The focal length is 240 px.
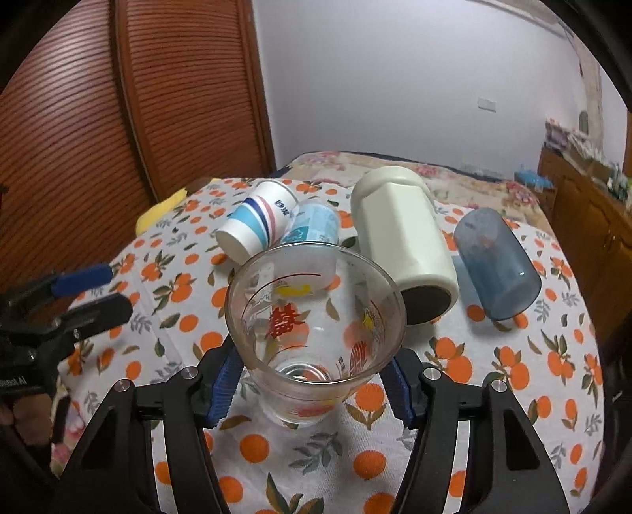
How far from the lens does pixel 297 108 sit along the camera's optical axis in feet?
6.270

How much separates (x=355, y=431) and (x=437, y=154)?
85.38 inches

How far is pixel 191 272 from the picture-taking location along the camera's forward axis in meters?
0.266

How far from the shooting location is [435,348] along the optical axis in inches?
6.66

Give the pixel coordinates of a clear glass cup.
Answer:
(316, 336)

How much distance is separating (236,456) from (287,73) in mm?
2418

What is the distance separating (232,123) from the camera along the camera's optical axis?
0.981m

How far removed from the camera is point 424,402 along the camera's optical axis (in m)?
0.064

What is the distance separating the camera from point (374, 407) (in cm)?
14.3

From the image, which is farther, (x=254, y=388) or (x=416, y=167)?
(x=416, y=167)

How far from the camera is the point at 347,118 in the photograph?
1825mm

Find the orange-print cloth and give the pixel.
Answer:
(543, 407)

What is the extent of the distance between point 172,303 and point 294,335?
0.528 ft

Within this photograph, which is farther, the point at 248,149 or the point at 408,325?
the point at 248,149

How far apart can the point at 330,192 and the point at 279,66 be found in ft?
6.953

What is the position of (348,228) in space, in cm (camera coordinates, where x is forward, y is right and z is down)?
(30.2, 5.0, -4.2)

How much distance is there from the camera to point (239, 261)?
10.22 inches

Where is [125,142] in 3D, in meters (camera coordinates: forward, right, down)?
(0.568, -0.619, -0.404)

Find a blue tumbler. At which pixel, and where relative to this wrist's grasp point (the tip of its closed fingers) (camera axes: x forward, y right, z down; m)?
(497, 265), offset (0.034, 0.161, -0.034)
